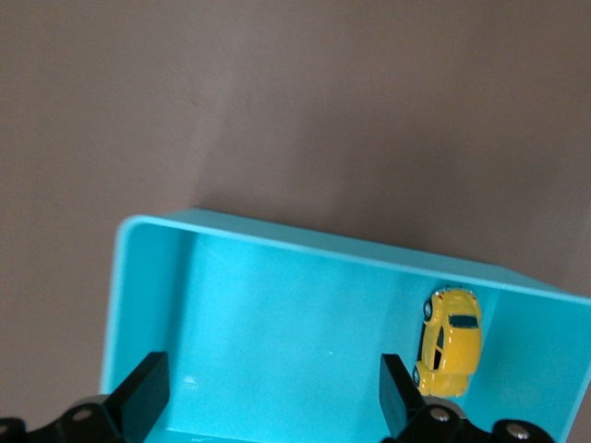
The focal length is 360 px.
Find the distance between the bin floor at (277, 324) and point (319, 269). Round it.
0.07m
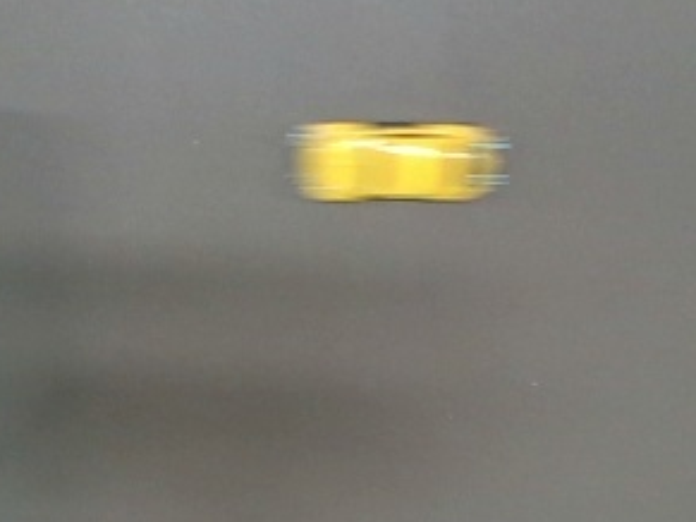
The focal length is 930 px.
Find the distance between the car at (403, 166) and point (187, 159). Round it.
0.13m
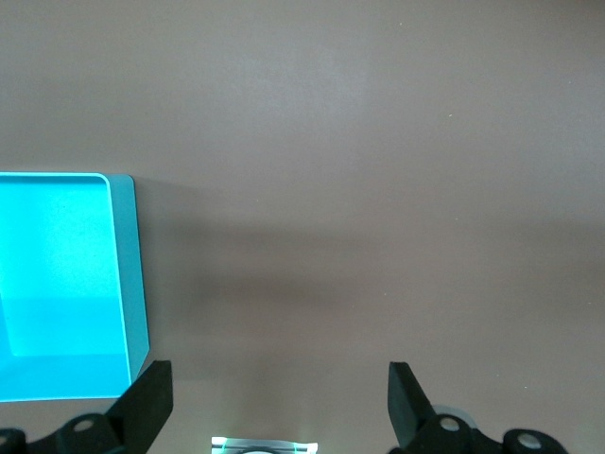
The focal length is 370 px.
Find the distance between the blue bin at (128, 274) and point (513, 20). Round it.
0.68m
